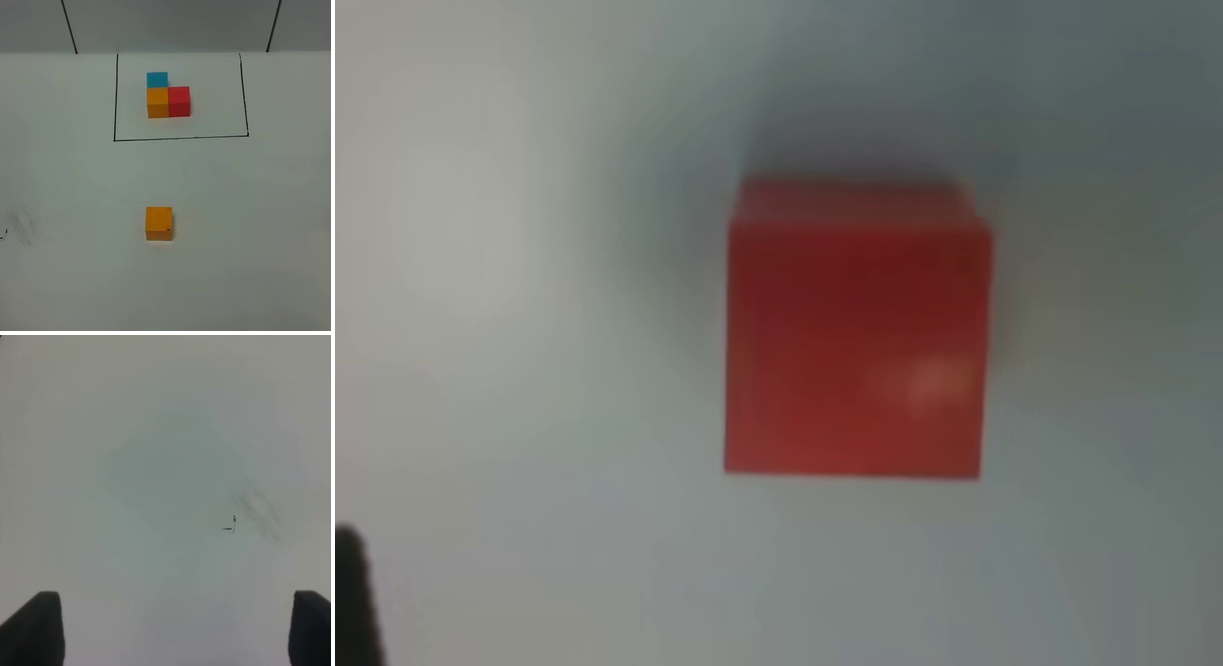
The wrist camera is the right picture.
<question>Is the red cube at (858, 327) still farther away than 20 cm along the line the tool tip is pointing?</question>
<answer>No.</answer>
